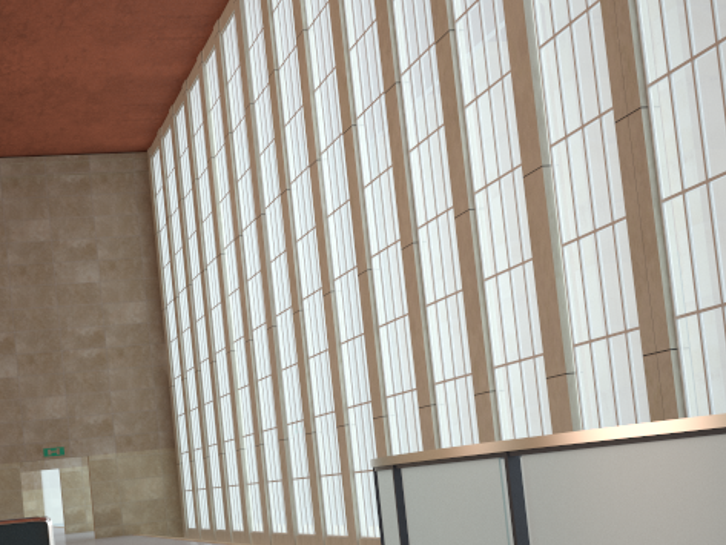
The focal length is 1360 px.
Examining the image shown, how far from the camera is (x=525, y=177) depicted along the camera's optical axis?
23783 mm

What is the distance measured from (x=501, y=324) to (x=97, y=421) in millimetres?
37816

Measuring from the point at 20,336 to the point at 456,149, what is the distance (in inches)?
1470

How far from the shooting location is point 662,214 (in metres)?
19.8

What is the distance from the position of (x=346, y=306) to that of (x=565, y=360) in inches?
499

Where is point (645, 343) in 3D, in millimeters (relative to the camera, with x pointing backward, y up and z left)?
(-20133, -1049, -4127)

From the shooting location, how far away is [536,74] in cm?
2340

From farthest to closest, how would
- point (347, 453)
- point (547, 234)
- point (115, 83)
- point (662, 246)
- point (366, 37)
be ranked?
point (115, 83) > point (347, 453) > point (366, 37) > point (547, 234) > point (662, 246)

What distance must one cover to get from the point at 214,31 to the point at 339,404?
17.2 metres

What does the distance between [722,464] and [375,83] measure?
78.9 ft

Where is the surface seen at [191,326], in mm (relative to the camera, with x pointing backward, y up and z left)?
(-54890, -2182, 6982)

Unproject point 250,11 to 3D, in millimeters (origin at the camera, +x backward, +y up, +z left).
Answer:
(-42523, 7986, 3473)

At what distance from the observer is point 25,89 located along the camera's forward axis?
51436mm

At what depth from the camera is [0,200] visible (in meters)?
60.4

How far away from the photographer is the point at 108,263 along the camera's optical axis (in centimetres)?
6130

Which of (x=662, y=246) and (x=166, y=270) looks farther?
(x=166, y=270)

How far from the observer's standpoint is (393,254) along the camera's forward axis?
1222 inches

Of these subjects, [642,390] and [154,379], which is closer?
[642,390]

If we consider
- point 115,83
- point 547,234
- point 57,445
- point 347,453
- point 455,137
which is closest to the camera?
point 547,234

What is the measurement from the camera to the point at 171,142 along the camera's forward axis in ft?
188

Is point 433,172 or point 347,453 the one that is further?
point 347,453

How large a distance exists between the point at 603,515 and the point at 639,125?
11.9 meters

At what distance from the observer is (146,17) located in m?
45.5
